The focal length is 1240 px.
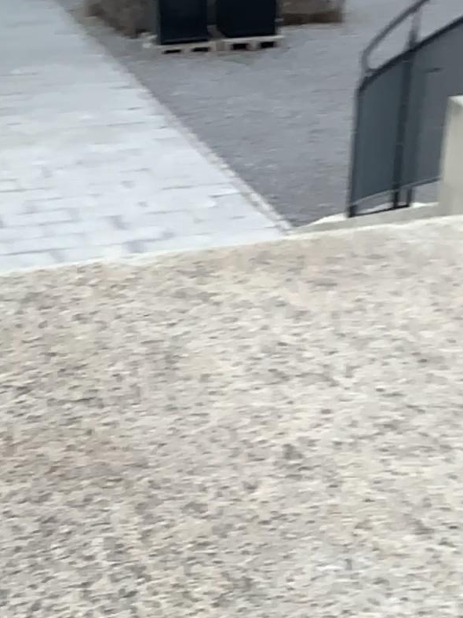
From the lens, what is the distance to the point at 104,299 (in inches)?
131

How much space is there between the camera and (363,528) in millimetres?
2362

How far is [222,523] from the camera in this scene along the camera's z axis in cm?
238

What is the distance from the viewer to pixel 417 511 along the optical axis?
2417 millimetres

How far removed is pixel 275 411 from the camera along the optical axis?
2.78 m

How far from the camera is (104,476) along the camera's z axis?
253cm

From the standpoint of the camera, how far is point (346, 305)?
329 cm

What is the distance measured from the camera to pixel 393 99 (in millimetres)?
4497
